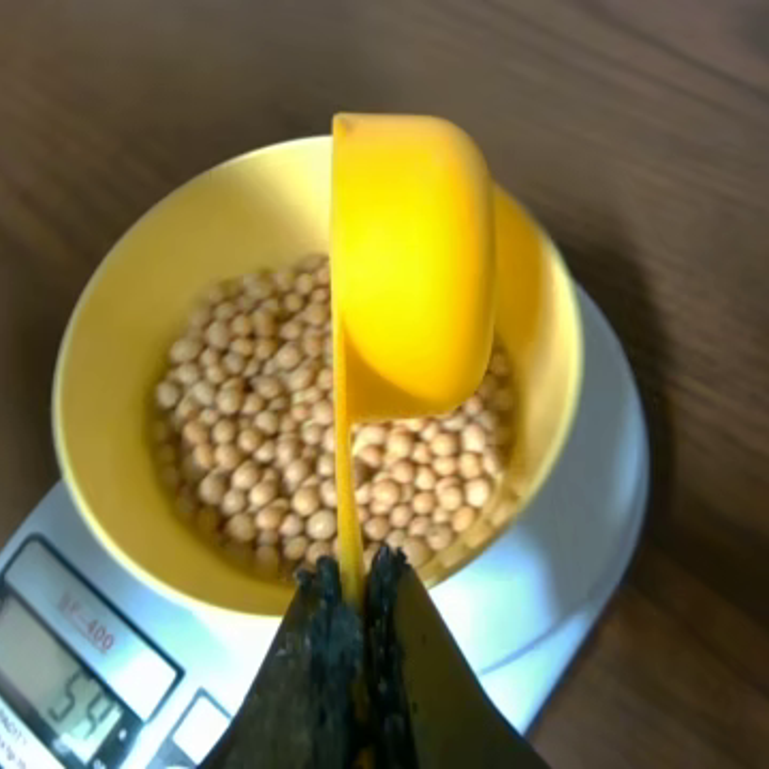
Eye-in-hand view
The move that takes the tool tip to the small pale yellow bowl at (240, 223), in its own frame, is 2.7cm to the left, 3.2cm up and 11.6cm forward.
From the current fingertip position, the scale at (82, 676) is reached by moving 7.4cm to the left, 8.8cm down and 7.2cm forward.
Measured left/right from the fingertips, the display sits 8.8cm to the left.
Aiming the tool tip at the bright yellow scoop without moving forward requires 1.2cm to the right and 5.4cm up.
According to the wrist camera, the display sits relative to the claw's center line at 8.9cm down.
